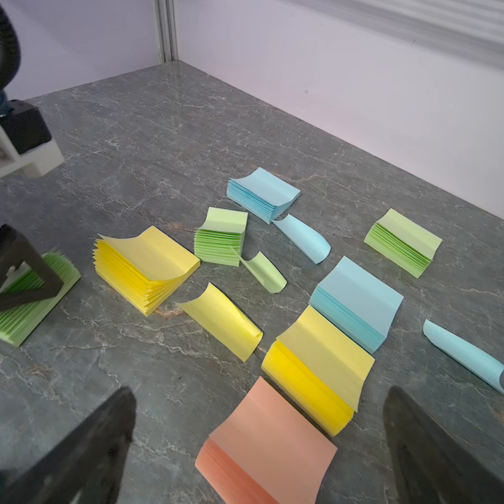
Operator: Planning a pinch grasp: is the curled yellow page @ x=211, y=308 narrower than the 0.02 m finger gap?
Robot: no
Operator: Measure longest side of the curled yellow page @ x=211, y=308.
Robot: ~0.076 m
